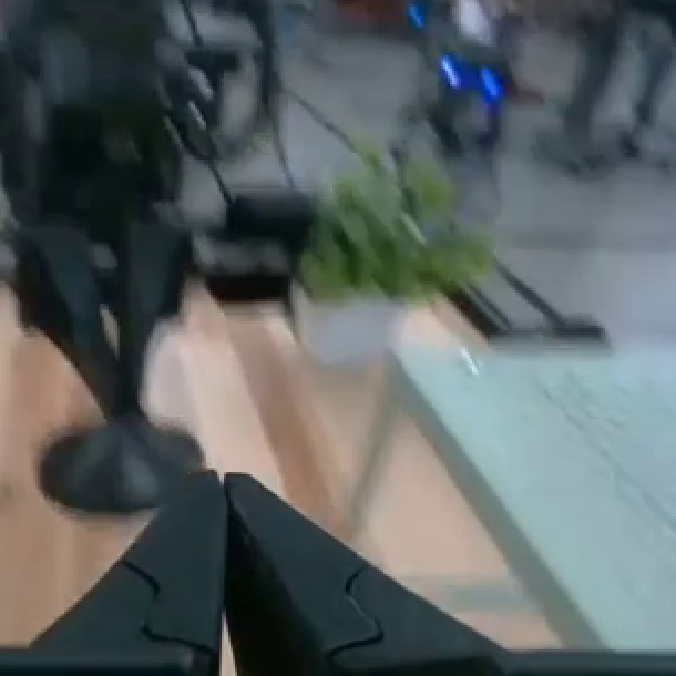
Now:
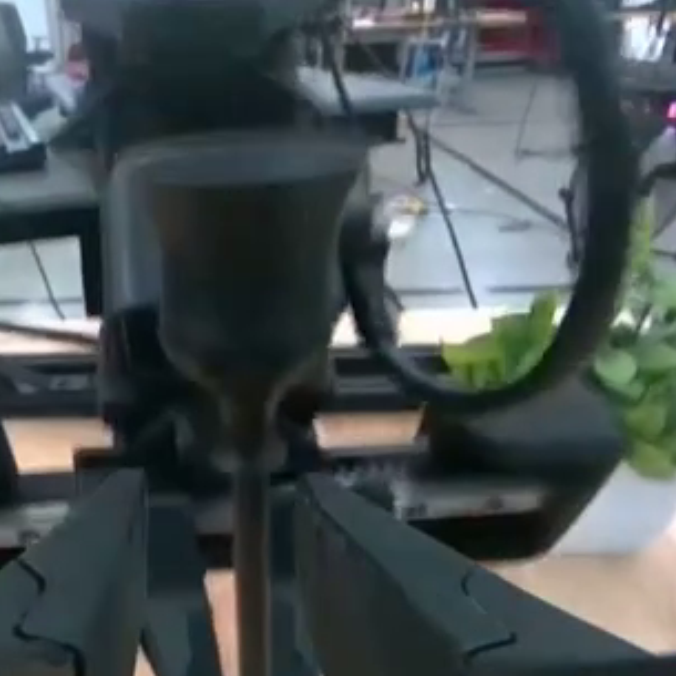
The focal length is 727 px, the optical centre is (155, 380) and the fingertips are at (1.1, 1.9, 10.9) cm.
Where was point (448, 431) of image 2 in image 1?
[233, 206]
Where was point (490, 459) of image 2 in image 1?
[252, 219]
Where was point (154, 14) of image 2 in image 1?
out of view
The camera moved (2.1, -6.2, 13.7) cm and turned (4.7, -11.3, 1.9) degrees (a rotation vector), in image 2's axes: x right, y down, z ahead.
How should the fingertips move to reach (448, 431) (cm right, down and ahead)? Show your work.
Match in image 1: (233, 206)
Lens distortion: small
With the camera's turn undone = (233, 206) rotated by (-4.7, 11.3, -1.9) degrees = (376, 257)
Disparity in y = 257 − 431 = -174 px
Pixels from centre = 257 − 380 = -123 px
Depth = (focal length × move down − pixels from centre × move ahead) ÷ disparity = (727 × (-6.2) − (-123) × 13.7) ÷ (-174) = (-4507.4 − (-1685.1)) ÷ (-174) = -2822.3 ÷ (-174) = 16.2 cm
Right of the camera = (x − centre x) × depth ÷ focal length = (448 − 155) × 16.2 ÷ 727 = 6.5 cm
Down from the camera = (y − centre y) × depth ÷ focal length = (431 − 380) × 16.2 ÷ 727 = 1.1 cm
From the fingertips = (right, down, depth) − fingertips = (6.5, 1.1, 16.2) − (1.1, 1.9, 10.9) = (5.4, -0.8, 5.3) cm
Would closing now pinch that exact spot? no
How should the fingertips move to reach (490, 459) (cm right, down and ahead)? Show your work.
Match in image 1: (252, 219)
Lens distortion: small
With the camera's turn undone = (252, 219) rotated by (-4.7, 11.3, -1.9) degrees = (397, 269)
Disparity in y = 269 − 459 = -190 px
Pixels from centre = 269 − 380 = -111 px
Depth = (focal length × move down − pixels from centre × move ahead) ÷ disparity = (727 × (-6.2) − (-111) × 13.7) ÷ (-190) = (-4507.4 − (-1520.7)) ÷ (-190) = -2986.7 ÷ (-190) = 15.7 cm
Right of the camera = (x − centre x) × depth ÷ focal length = (490 − 155) × 15.7 ÷ 727 = 7.2 cm
Down from the camera = (y − centre y) × depth ÷ focal length = (459 − 380) × 15.7 ÷ 727 = 1.7 cm
From the fingertips = (right, down, depth) − fingertips = (7.2, 1.7, 15.7) − (1.1, 1.9, 10.9) = (6.1, -0.2, 4.8) cm
Would closing now pinch that exact spot? no
